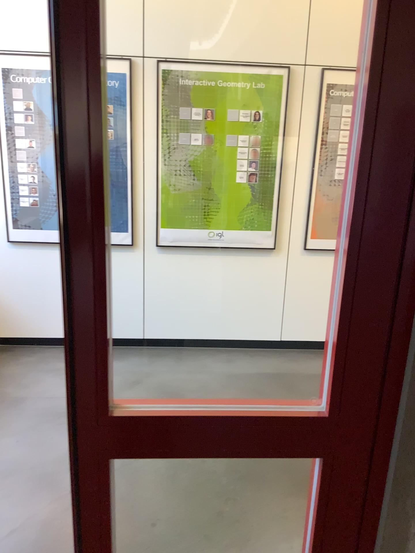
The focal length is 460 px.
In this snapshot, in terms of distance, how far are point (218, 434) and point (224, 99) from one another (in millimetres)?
2828

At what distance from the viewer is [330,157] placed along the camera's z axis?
11.1 ft

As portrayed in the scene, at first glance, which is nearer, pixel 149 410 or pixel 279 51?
pixel 149 410

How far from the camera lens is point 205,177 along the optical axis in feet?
11.0

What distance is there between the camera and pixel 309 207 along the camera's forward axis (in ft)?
11.4

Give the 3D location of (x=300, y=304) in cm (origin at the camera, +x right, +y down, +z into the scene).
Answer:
(76, 28, 370)

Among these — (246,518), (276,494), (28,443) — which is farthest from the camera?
(28,443)

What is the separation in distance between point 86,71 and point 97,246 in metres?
0.27

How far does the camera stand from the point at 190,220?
135 inches

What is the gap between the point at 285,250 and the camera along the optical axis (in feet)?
11.7

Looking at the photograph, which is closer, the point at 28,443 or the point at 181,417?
the point at 181,417

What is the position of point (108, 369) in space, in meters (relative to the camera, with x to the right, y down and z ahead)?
(-0.35, 0.35, 1.61)

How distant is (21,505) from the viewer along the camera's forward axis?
203 cm

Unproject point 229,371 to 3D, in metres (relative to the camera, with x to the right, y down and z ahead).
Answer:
(0.17, 0.74, 3.38)

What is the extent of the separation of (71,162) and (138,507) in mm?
1798

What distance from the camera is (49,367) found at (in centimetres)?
329

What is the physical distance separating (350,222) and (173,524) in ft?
5.65

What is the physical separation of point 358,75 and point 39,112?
9.54 ft

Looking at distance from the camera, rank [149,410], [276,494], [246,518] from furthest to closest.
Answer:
[276,494]
[246,518]
[149,410]

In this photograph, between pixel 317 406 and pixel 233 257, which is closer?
pixel 317 406

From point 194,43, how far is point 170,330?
211 cm

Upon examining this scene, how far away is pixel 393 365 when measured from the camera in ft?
2.77

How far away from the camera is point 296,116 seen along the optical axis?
330cm
